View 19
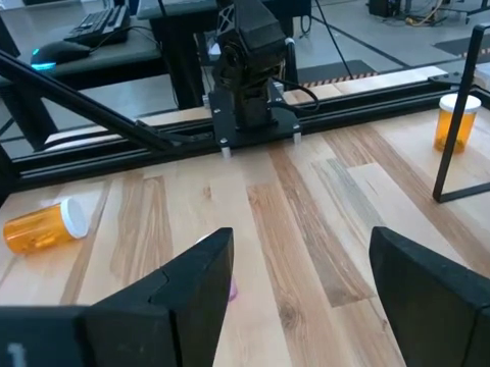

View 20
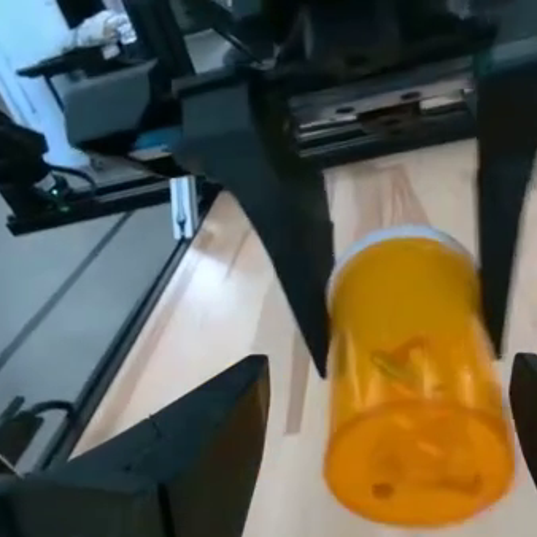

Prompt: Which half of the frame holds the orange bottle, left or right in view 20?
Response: right

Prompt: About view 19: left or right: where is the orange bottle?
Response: left

